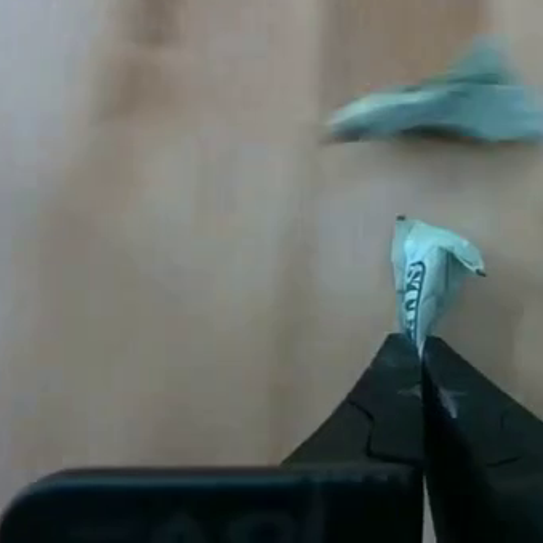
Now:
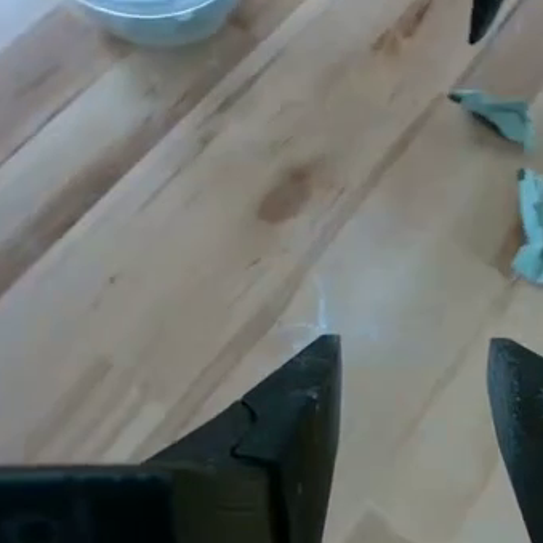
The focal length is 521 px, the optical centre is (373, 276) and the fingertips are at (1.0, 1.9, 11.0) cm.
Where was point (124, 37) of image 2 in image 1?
out of view
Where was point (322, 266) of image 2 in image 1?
out of view
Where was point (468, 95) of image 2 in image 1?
[374, 115]
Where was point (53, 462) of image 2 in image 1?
out of view
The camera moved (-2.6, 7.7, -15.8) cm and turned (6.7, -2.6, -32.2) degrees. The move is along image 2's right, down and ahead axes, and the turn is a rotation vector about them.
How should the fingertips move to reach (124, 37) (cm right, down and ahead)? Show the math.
Same point in image 1: out of view, so can't triangulate
Depth ≈ 25.3 cm
Right of the camera ≈ -12.3 cm
Down from the camera ≈ -11.8 cm
From the fingertips = (right, down, depth) − fingertips = (-12.3, -11.8, 25.3) − (1.0, 1.9, 11.0) = (-13.3, -13.7, 14.3) cm
Between the fingers? no
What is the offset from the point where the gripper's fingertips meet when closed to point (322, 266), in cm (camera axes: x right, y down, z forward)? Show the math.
Same point in image 1: out of view, so can't triangulate
Depth ≈ 25.1 cm
Right of the camera = (x − centre x) × depth / focal length = (322 − 373) × 25.1 / 521 = -2.5 cm
Down from the camera = (y − centre y) × depth / focal length = (266 − 276) × 25.1 / 521 = -0.5 cm
From the fingertips = (right, down, depth) − fingertips = (-2.5, -0.5, 25.1) − (1.0, 1.9, 11.0) = (-3.5, -2.4, 14.1) cm
Between the fingers? no
